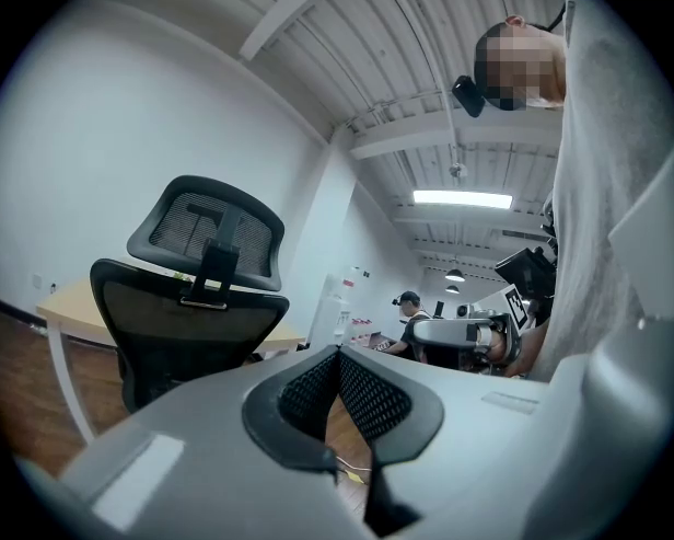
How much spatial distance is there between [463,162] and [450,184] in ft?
1.672

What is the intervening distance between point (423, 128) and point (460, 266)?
490.7 centimetres

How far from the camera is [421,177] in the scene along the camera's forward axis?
2214 millimetres

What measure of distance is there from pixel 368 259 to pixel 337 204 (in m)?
1.393

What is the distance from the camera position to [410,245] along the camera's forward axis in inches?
184.59

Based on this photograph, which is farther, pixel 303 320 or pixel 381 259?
pixel 381 259

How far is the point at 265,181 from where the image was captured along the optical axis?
1.335 meters

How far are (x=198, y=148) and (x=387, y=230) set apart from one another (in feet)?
10.801

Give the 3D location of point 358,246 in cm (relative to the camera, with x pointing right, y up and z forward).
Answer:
(34.6, 37.3, 264.5)

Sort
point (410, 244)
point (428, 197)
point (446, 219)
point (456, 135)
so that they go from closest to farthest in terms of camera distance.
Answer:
point (456, 135) → point (428, 197) → point (446, 219) → point (410, 244)

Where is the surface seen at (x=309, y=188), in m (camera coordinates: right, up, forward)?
(-0.296, 0.864, 1.640)

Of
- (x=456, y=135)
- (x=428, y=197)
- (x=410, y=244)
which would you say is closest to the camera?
(x=456, y=135)

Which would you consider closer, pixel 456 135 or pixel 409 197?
pixel 456 135

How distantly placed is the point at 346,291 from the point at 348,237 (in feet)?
2.764

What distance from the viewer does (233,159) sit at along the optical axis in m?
1.072

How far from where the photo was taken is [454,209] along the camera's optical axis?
254.8cm

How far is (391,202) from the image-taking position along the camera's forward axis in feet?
10.268

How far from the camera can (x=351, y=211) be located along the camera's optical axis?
2359 millimetres

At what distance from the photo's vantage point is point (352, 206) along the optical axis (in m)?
2.345

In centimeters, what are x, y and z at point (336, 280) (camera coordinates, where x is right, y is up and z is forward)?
(-0.7, -13.6, 204.8)

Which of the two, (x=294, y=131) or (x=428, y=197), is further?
(x=428, y=197)

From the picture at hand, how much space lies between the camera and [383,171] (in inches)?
93.43

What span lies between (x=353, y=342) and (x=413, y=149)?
299.8 cm
